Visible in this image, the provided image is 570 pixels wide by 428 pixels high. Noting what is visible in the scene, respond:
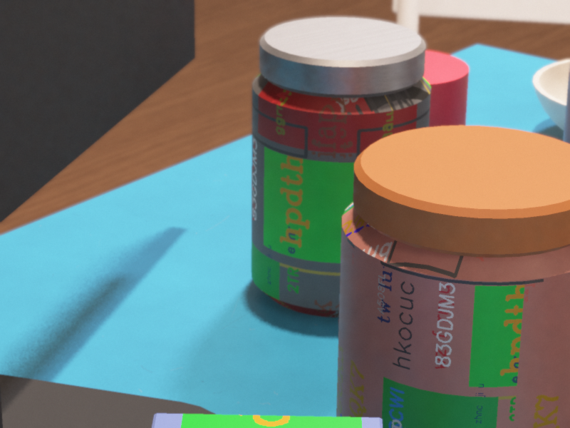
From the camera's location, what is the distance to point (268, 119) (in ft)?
2.020

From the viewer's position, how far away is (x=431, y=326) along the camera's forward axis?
17.92 inches

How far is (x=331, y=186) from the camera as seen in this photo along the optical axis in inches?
24.04

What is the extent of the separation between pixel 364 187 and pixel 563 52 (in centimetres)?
339.7

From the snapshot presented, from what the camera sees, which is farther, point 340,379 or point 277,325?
point 277,325

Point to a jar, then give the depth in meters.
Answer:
(319, 141), 0.604 meters

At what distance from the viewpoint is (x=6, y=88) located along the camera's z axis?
20.21 inches

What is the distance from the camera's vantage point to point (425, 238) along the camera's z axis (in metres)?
0.450

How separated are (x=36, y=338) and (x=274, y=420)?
222 mm

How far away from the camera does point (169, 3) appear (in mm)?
658

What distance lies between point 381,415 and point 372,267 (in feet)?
0.156

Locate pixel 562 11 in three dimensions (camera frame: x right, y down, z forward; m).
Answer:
(0.361, -0.264, 2.036)

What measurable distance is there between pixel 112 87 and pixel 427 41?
3.299 metres

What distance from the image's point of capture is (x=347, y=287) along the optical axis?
480 millimetres

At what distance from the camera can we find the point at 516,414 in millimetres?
464

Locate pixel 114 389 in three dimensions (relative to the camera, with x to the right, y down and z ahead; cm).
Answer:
(-6.3, 6.5, 58.0)

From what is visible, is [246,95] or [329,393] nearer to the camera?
[329,393]

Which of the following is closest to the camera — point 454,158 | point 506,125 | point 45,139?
point 454,158
